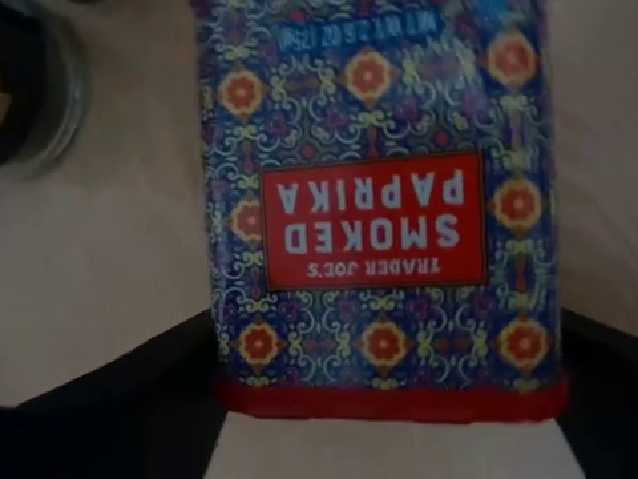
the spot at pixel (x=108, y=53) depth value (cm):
13.7
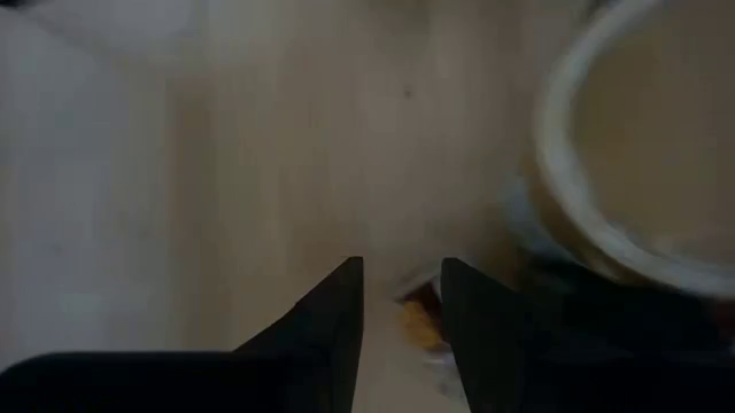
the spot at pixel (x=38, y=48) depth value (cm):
24.6
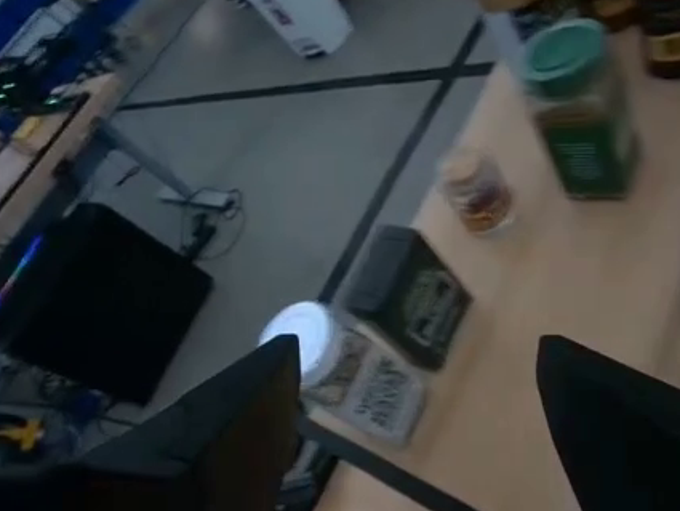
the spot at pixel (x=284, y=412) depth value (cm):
9.3
